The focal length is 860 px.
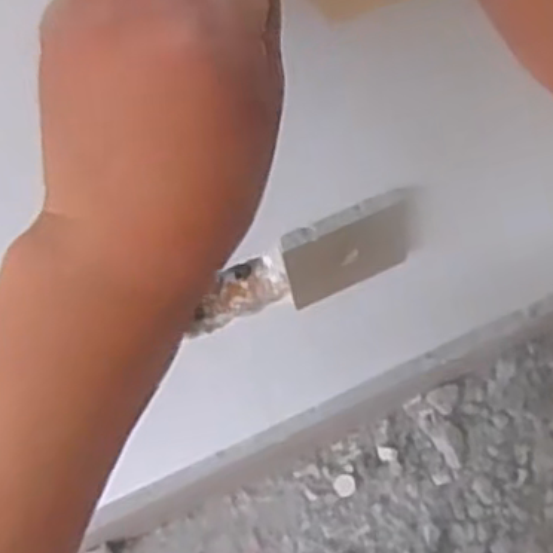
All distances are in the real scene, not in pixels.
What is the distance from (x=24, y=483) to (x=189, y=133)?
0.105 meters

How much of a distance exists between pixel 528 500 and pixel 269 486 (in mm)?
230

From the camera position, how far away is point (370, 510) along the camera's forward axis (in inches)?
31.01

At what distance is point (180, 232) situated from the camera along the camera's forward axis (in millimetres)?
252

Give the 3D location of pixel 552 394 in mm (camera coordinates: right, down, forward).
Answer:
(259, 110, 808)

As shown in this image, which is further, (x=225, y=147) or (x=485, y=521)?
(x=485, y=521)

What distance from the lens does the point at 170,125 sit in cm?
23.5

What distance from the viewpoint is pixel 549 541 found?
2.475 feet

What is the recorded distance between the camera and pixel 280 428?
76.8 centimetres

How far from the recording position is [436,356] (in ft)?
2.525

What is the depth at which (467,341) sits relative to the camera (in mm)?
779

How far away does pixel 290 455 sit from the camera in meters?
0.820

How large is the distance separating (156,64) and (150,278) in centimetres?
6.2

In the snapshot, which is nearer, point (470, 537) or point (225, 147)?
point (225, 147)

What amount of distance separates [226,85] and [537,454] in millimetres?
642

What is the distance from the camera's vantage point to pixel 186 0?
226 millimetres

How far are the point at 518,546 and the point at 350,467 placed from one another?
0.159 m

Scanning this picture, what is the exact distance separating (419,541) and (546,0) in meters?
0.609

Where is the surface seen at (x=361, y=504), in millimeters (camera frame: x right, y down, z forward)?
(77, 199, 791)

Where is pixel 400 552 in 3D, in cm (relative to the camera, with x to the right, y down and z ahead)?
(10.9, 23.5, 77.3)
